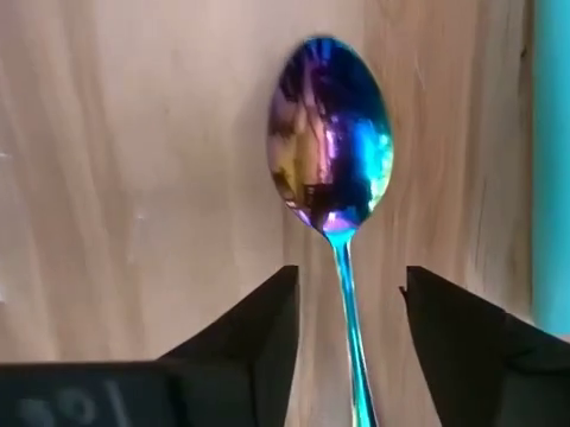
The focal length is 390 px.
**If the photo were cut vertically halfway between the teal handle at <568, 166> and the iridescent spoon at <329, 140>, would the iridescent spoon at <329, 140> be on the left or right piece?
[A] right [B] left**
B

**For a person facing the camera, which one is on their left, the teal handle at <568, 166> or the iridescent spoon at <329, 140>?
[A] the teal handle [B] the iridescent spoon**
A

